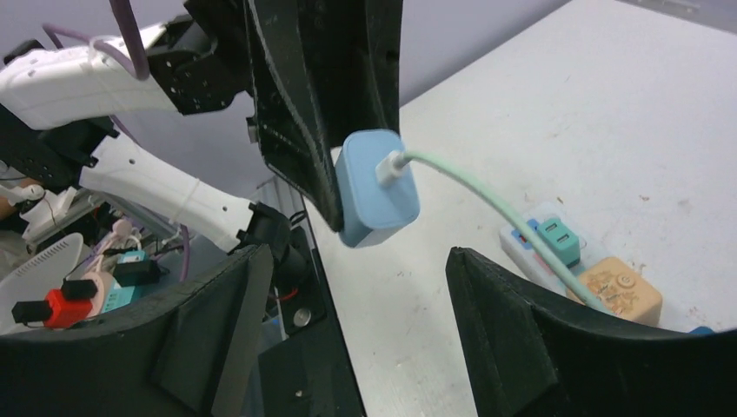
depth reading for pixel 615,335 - 58 mm
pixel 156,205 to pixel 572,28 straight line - 775 mm
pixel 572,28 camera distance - 709 mm
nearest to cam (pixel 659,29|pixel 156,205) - pixel 156,205
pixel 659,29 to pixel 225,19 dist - 692 mm
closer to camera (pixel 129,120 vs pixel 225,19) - pixel 225,19
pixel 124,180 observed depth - 443 mm
